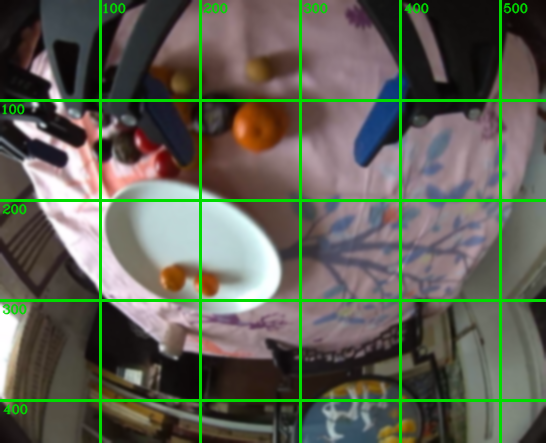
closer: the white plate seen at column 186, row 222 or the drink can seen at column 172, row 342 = The white plate
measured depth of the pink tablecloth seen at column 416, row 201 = 221 mm
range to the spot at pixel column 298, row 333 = 453 mm
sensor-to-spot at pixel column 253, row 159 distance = 206 mm
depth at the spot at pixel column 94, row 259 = 326 mm
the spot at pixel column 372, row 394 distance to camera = 322 mm
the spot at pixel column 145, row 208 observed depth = 241 mm
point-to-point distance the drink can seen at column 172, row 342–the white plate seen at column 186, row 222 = 379 mm
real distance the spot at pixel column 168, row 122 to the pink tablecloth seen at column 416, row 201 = 261 mm
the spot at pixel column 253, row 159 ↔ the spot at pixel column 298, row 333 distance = 413 mm
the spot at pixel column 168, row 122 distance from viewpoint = 80 mm
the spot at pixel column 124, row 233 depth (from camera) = 259 mm
